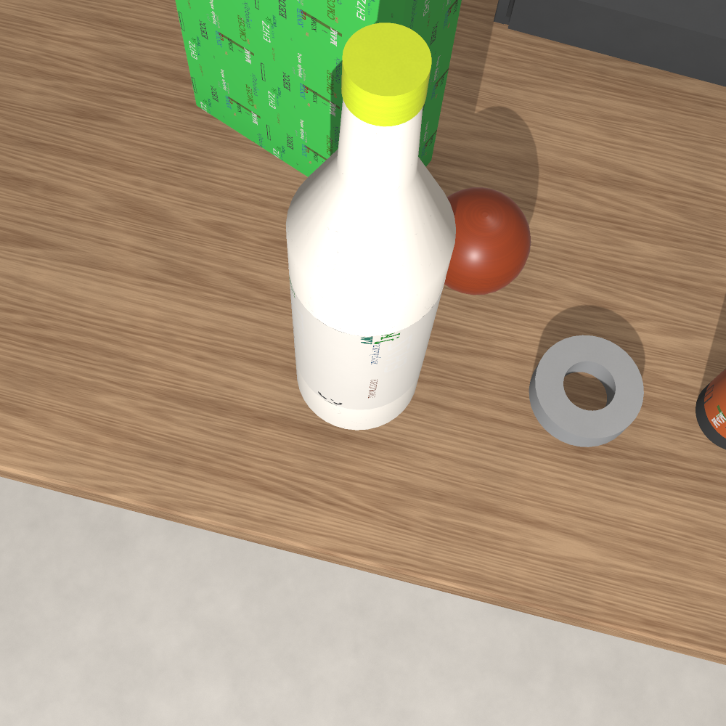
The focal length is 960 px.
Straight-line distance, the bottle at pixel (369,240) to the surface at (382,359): 10 cm.
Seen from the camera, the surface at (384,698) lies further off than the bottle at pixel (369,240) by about 80 cm.
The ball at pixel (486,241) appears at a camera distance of 57 cm.
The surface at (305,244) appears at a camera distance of 41 cm.
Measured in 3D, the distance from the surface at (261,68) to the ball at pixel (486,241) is 17 cm.
